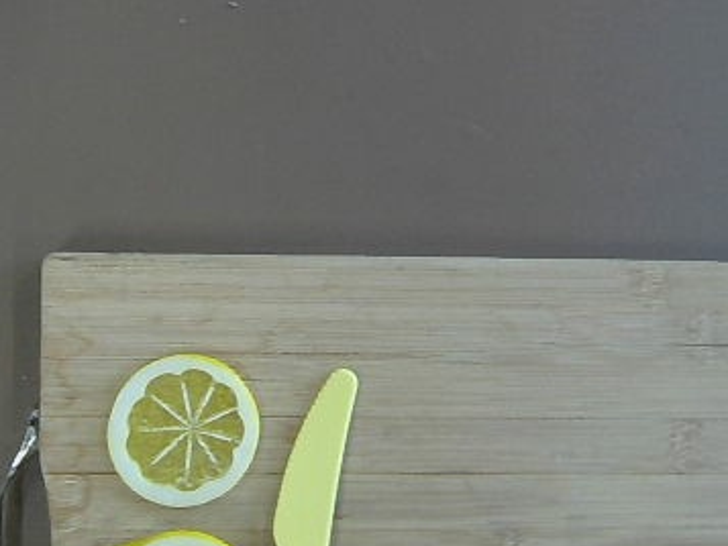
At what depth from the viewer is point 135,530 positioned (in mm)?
368

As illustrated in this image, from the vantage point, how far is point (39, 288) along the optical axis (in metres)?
0.369

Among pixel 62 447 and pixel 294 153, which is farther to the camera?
pixel 294 153

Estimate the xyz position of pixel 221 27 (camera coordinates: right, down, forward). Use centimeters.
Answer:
(-5.8, -10.0, 37.6)

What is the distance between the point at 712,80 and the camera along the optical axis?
414mm

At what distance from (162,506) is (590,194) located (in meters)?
0.215

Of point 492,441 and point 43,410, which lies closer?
point 43,410

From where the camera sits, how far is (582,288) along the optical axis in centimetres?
39.3

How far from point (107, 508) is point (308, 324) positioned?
0.343 feet

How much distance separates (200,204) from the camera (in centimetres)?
37.9

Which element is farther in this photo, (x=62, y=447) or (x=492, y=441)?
(x=492, y=441)

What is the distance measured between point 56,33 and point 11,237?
84 mm

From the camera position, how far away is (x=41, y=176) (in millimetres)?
367

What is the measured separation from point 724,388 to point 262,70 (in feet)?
0.751

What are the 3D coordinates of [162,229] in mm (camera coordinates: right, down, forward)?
(-81, -17, 377)

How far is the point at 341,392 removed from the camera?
1.237 ft

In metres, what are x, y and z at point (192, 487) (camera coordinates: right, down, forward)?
(-0.066, 0.082, 0.367)

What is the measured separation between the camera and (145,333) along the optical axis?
364 mm

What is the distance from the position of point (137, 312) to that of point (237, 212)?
0.057 meters

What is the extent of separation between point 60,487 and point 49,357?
50mm

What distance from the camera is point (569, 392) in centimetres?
39.5
